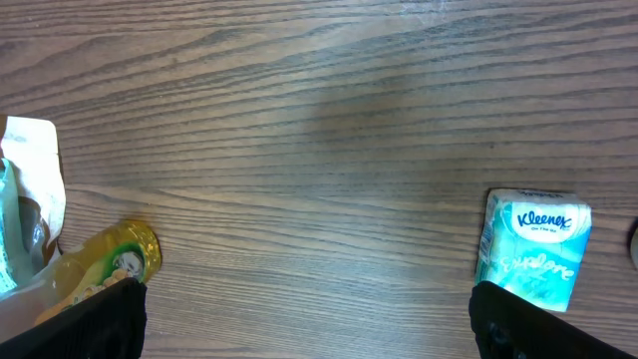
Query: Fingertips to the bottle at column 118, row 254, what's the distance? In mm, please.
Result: 222 mm.
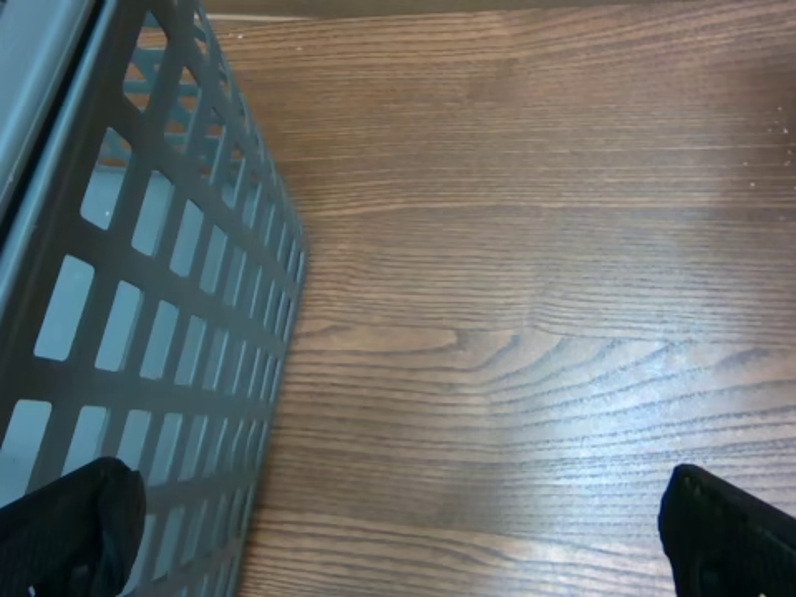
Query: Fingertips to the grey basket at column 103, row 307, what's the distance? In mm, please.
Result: 95 mm.
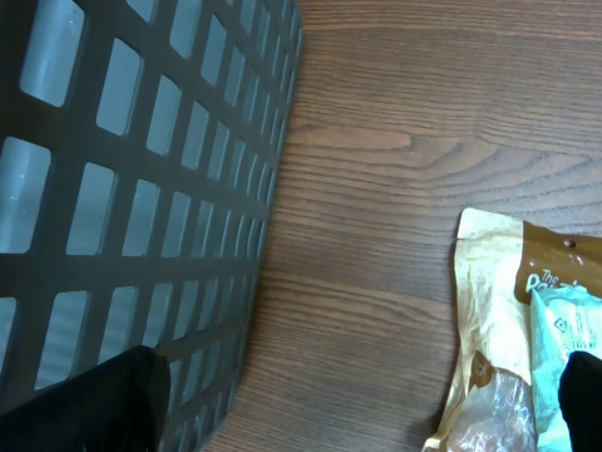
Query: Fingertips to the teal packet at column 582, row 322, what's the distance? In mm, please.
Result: 206 mm.
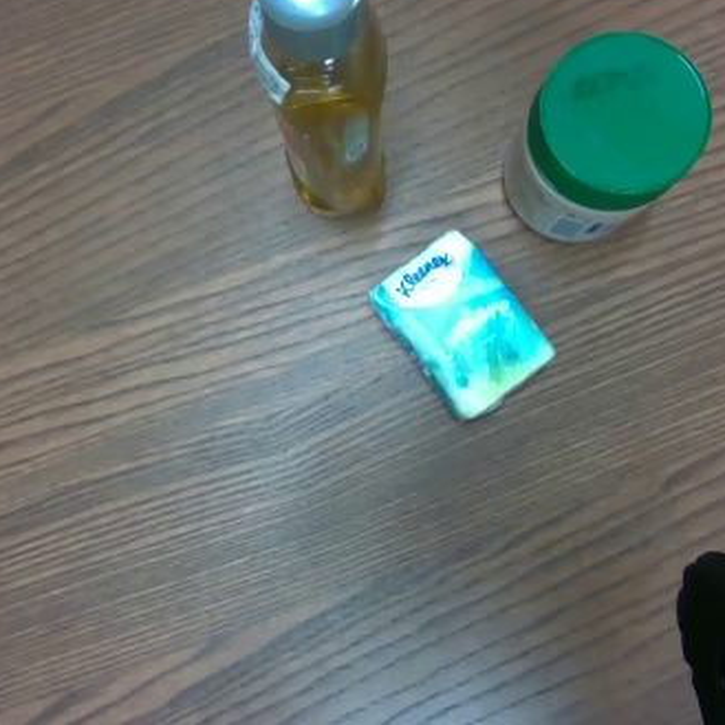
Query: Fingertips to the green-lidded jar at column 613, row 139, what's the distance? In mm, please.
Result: 228 mm.
